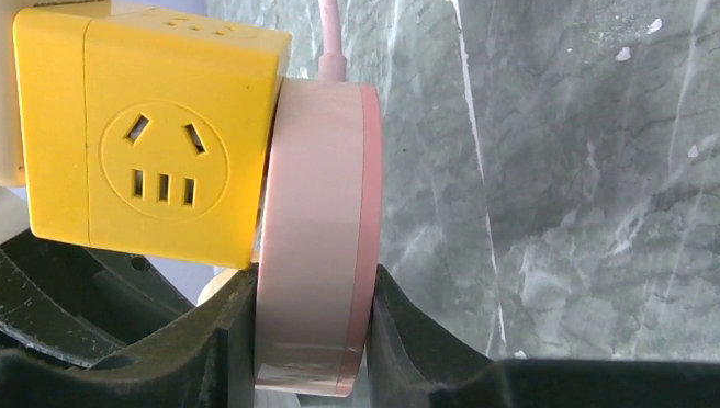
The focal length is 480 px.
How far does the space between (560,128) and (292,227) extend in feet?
0.36

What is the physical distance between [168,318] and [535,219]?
0.510 feet

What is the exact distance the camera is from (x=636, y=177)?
0.15 m

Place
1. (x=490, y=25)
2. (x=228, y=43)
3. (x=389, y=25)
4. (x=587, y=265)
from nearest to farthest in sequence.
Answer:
(x=228, y=43), (x=587, y=265), (x=490, y=25), (x=389, y=25)

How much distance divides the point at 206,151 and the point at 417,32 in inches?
6.22

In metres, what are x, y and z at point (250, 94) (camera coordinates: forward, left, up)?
(0.108, 0.025, 0.025)

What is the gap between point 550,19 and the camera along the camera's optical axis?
0.553ft

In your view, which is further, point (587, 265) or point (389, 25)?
point (389, 25)

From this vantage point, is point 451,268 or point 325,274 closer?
point 325,274

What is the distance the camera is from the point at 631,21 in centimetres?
14.4

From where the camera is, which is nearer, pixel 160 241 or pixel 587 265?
pixel 160 241

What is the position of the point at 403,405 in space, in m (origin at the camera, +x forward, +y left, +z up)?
(0.060, -0.005, -0.026)

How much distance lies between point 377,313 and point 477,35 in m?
0.14

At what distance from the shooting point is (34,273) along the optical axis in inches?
7.39

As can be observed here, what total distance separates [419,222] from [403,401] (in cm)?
19.7

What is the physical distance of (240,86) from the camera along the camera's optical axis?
0.350 ft

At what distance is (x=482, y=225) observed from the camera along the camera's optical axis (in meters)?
0.21

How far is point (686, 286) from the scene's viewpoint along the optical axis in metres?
0.14

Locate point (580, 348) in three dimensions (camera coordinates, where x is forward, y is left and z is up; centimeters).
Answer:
(17.3, -7.9, -5.2)

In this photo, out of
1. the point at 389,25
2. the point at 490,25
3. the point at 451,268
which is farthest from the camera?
the point at 389,25

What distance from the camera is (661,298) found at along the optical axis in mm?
146

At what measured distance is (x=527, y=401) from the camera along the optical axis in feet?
0.10

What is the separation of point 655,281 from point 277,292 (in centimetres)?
11.4
